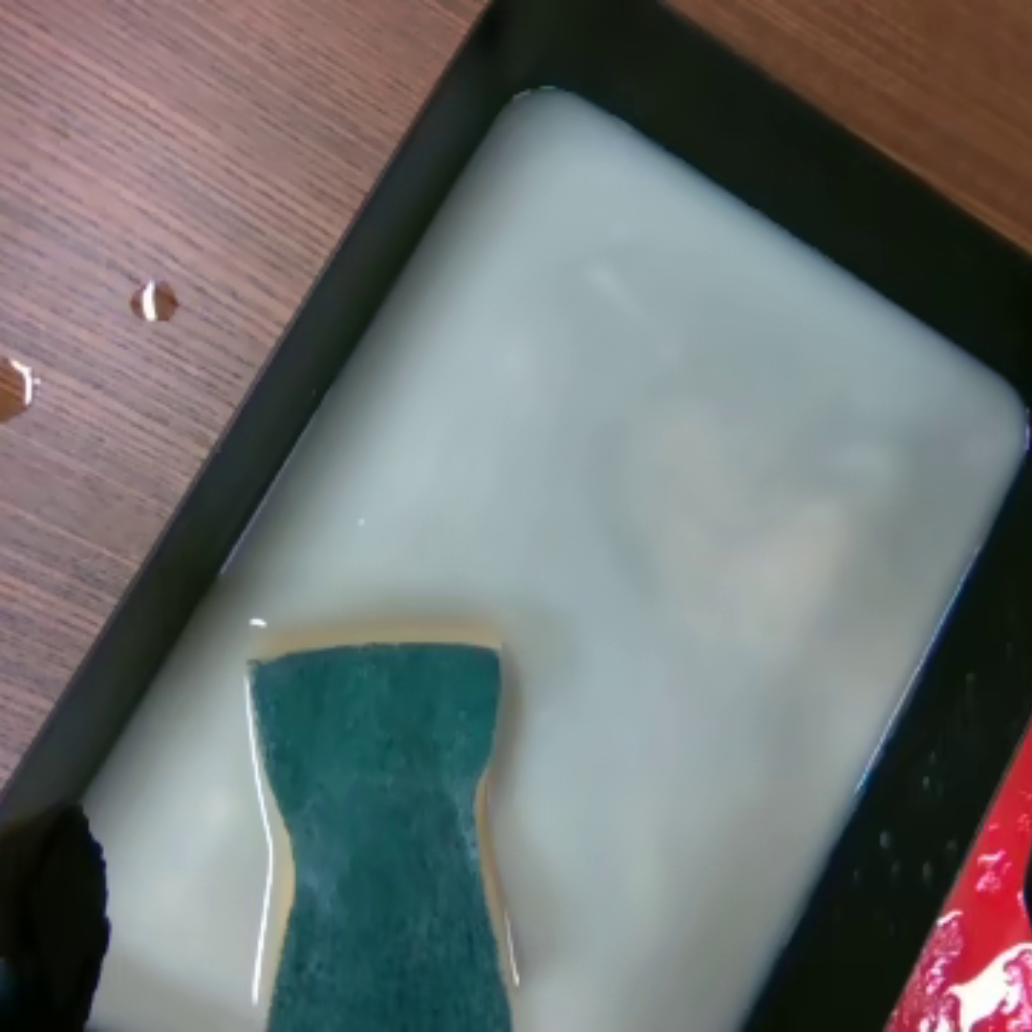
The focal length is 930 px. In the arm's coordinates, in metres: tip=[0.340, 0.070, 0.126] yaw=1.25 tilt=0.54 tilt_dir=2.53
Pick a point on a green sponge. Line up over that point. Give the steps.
Green sponge: pixel (376, 706)
Where the gripper would land: (476, 705)
Offset right in the image ≈ -0.021 m
Offset up in the image ≈ 0.000 m
Image right, in the arm's axes = (cos(yaw), sin(yaw)) = (cos(1.25), sin(1.25)) = (0.315, 0.949)
Image up, in the arm's axes = (-sin(yaw), cos(yaw)) = (-0.949, 0.315)
Move = offset right × image right + offset up × image up = -0.021 × (0.315, 0.949) + 0.000 × (-0.949, 0.315) = (-0.007, -0.020) m
Target = tip + move = (0.340, 0.070) + (-0.007, -0.020) = (0.333, 0.050) m
Distance to move = √((-0.007)² + (-0.020)²) = 0.021 m
Already lined up (within 0.02 m)? 0.021 ≥ 0.02, so no
